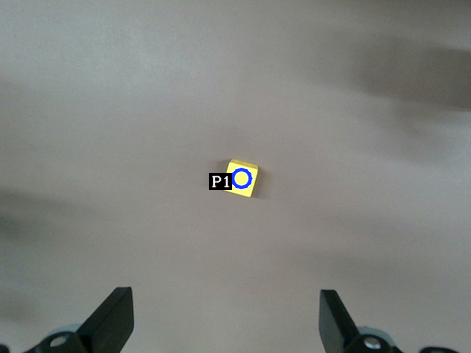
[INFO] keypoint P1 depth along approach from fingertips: 0.375m
